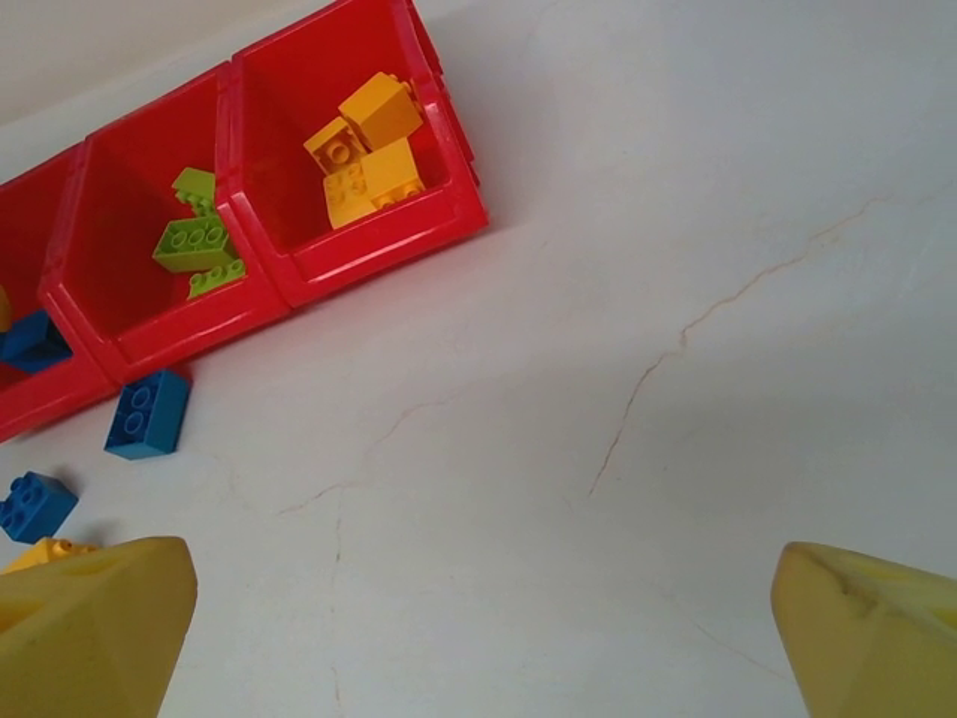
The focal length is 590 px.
Operator: Moving the red tray @ 290,81 which way, right or left, would make it less off-centre in the picture?
Robot: Right
Operator: If you cropped rows off the bottom of the photo one at a time, which of the green brick @ 195,246 or the blue brick @ 151,410 would disappear first?
Robot: The blue brick
Operator: Moving the blue brick @ 151,410 away from the photo's centre by pulling: which side is the puller on, right or left?
Robot: Left
